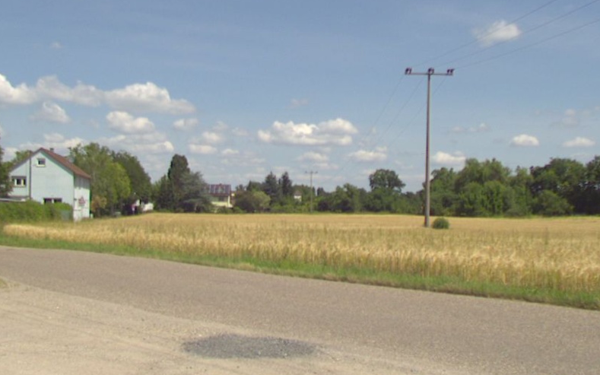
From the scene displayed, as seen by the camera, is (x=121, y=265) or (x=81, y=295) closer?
(x=81, y=295)

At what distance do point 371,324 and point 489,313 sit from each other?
181 centimetres

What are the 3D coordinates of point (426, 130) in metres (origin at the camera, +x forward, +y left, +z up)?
(61.27, -10.03, 4.36)

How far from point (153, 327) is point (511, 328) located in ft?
13.8

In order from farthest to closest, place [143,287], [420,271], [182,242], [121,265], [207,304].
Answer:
[182,242], [121,265], [420,271], [143,287], [207,304]

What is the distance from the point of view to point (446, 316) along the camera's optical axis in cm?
967

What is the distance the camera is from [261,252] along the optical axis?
1885 centimetres

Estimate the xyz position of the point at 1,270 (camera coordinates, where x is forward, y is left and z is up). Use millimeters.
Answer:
(16379, 6619, -1781)

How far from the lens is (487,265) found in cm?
1408

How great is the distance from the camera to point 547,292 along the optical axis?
38.9 feet

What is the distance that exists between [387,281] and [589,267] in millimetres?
3342

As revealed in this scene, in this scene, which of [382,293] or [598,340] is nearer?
[598,340]

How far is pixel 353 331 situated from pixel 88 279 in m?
7.25

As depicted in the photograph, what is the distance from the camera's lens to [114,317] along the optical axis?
991 cm

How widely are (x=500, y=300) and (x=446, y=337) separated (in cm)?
387

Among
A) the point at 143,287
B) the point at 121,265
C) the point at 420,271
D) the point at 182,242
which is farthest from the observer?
the point at 182,242

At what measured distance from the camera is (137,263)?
59.0 ft

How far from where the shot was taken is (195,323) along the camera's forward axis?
9341 mm

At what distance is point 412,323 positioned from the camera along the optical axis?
9154 millimetres

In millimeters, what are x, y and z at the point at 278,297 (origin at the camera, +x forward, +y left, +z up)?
(11629, 342, -1645)

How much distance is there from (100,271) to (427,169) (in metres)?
47.6

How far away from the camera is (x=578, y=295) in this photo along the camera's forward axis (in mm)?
11502

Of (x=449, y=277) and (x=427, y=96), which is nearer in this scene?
(x=449, y=277)
